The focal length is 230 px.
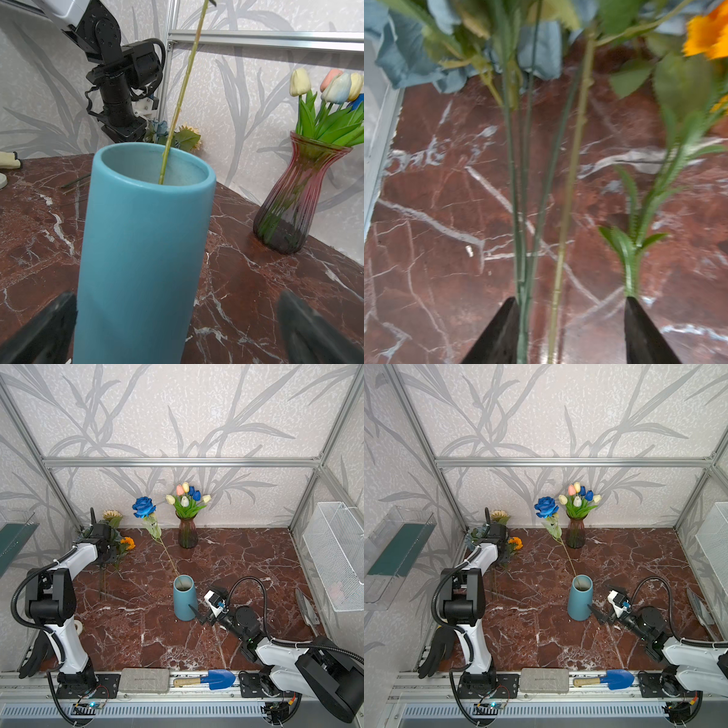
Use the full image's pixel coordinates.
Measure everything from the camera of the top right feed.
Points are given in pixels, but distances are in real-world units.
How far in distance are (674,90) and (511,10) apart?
113 millimetres

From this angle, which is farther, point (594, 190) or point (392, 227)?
point (392, 227)

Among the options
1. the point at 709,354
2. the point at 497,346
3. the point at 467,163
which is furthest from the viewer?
the point at 467,163

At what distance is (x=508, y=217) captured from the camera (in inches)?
7.32

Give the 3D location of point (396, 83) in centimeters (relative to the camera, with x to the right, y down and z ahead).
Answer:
(-9.7, -6.1, 16.4)

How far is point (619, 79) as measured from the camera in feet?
0.47

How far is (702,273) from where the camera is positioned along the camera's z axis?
146 mm

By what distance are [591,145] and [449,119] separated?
122mm

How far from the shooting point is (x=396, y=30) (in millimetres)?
148

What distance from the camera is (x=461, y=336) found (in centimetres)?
19.2

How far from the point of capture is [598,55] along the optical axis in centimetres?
17.2

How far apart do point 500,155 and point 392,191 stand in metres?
0.10

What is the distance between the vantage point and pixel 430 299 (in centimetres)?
20.2

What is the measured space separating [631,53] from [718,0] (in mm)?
64

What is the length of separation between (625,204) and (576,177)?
4.0 cm

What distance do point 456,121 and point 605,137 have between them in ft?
0.41

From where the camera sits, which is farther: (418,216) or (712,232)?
(418,216)

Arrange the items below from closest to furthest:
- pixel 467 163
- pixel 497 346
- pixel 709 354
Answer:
1. pixel 497 346
2. pixel 709 354
3. pixel 467 163

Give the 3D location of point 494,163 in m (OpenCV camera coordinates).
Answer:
(-0.040, -0.014, 0.192)

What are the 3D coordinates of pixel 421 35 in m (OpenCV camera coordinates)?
(-0.077, -0.087, 0.155)

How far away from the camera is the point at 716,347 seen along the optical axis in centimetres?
14.2

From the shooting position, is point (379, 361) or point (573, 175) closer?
point (573, 175)

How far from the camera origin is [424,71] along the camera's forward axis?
0.539ft
